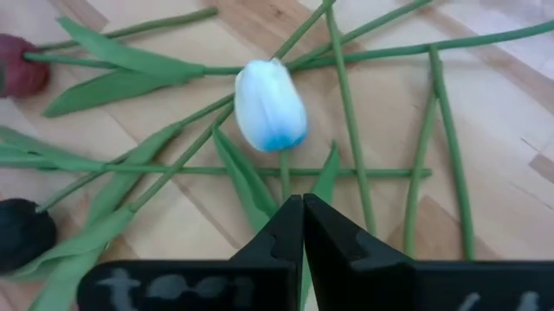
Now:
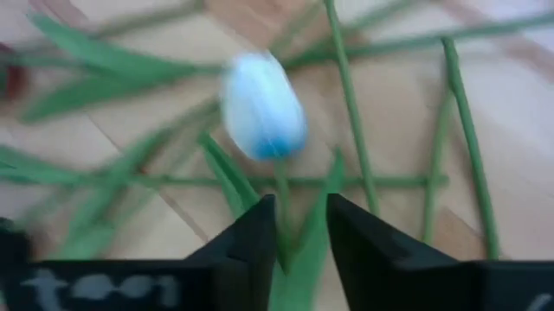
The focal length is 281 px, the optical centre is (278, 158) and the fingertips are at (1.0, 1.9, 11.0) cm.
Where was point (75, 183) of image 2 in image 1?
[97, 171]
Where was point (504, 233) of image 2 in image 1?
[478, 221]
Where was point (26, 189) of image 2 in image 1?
[48, 175]
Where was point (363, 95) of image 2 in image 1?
[358, 96]
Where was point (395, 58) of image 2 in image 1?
[386, 65]
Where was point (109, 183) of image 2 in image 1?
[127, 171]
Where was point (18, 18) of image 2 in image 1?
[43, 19]
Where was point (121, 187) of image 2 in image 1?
[138, 174]
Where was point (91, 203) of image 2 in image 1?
[111, 189]
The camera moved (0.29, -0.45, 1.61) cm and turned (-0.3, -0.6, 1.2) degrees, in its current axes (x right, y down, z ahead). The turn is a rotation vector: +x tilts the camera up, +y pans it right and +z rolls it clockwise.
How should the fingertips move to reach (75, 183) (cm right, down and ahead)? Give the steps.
Match in image 1: (97, 171)
Lens distortion: small
Corrected for the turn = (97, 171) rotated by (0.3, 0.6, -1.2) degrees = (101, 173)
Shift in x = 101 - 75 = 26 px
Pixels from centre = 101 - 278 = -177 px
Depth = (focal length × move right - pixels from centre × move ahead) / shift = (281 × 0.29 - (-177) × 1.61) / 26 = (81.49 - (-284.97)) / 26 = 366.46 / 26 = 14.1 cm
Right of the camera = (x - centre x) × depth / focal length = (75 - 278) × 14.1 / 281 = -10.2 cm
Down from the camera = (y - centre y) × depth / focal length = (183 - 158) × 14.1 / 281 = 1.3 cm
Offset = (right, down, depth) - fingertips = (-10.2, 1.3, 14.1) - (1.0, 1.9, 11.0) = (-11.2, -0.6, 3.1) cm
Between the fingers? no
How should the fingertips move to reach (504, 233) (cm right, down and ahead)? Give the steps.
Match in image 1: (478, 221)
Lens distortion: small
Corrected for the turn = (478, 221) rotated by (0.3, 0.6, -1.2) degrees = (484, 216)
Shift in x = 484 - 504 = -20 px
Pixels from centre = 484 - 278 = 206 px
Depth = (focal length × move right - pixels from centre × move ahead) / shift = (281 × 0.29 - 206 × 1.61) / (-20) = (81.49 - 331.66) / (-20) = -250.17 / (-20) = 12.5 cm
Right of the camera ≈ 10.2 cm
Down from the camera ≈ 3.4 cm
Offset = (right, down, depth) - fingertips = (10.2, 3.4, 12.5) - (1.0, 1.9, 11.0) = (9.2, 1.5, 1.5) cm
Between the fingers? no
